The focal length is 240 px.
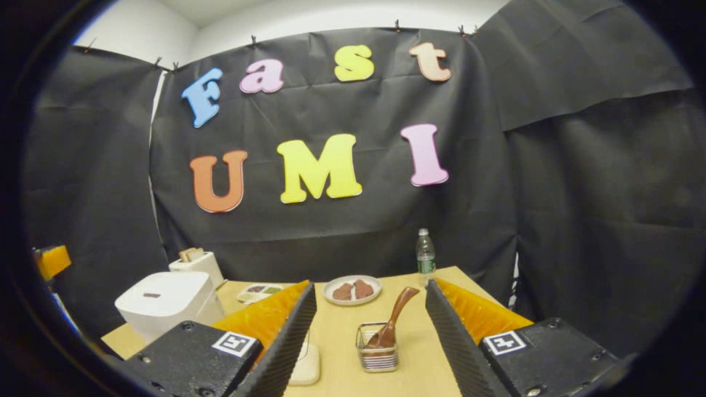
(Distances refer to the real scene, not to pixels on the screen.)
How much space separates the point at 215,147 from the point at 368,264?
929mm

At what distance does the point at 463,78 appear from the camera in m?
0.89

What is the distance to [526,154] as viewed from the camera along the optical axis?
2.600 feet

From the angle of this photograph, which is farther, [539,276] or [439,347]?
[539,276]

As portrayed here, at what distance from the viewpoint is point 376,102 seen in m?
0.96

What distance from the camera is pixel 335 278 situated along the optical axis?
0.96 metres

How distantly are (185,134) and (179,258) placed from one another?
70.9 cm

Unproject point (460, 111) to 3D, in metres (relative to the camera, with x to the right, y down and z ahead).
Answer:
(0.485, -0.450, 0.911)

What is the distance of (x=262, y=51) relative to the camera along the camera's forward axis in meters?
0.92

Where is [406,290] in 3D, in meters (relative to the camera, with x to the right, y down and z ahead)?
(0.100, 0.202, 0.408)

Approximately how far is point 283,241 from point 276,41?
116.0 cm

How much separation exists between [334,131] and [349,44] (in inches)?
21.95

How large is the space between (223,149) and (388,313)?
3.306 ft

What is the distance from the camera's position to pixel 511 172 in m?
0.90

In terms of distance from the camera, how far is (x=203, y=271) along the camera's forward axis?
698mm

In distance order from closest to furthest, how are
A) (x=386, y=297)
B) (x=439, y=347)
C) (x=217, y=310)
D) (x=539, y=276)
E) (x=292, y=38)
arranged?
(x=439, y=347), (x=217, y=310), (x=386, y=297), (x=539, y=276), (x=292, y=38)

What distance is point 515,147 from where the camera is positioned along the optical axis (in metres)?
0.85

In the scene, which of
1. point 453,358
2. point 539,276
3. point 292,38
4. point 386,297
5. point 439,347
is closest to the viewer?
point 453,358

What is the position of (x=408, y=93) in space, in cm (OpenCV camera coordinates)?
(24.7, -54.1, 93.6)

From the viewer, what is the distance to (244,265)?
0.94m

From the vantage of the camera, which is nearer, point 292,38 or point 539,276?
point 539,276

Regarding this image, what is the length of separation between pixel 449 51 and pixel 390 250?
1185 mm

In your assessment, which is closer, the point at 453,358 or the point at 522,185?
the point at 453,358
